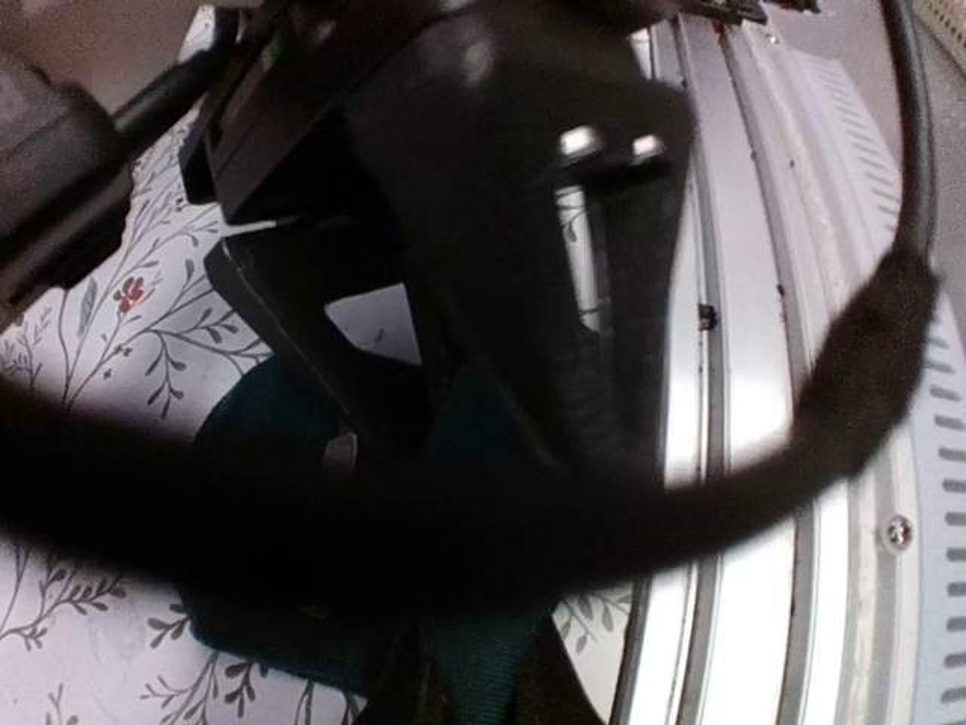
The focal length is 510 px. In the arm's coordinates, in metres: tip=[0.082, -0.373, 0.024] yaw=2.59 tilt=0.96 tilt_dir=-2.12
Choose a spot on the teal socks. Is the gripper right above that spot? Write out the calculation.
Teal socks: at (491, 671)
Going straight down, the gripper lands at: (480, 617)
Error right in the picture ≈ 0.002 m
Error up in the picture ≈ -0.009 m
Picture right, in the arm's axes = (cos(yaw), sin(yaw)) = (cos(2.59), sin(2.59)) = (-0.852, 0.524)
Picture up, in the arm's axes = (-sin(yaw), cos(yaw)) = (-0.524, -0.852)
Move = error right * picture right + error up * picture up = 0.002 * (-0.852, 0.524) + (-0.009) * (-0.524, -0.852) = (0.003, 0.009) m
New position = tip + move = (0.082, -0.373) + (0.003, 0.009) = (0.085, -0.364) m
Length of the move = sqrt(0.003^2 + 0.009^2) = 0.009 m
Lined up (within 0.02 m)? 0.009 < 0.02, so yes
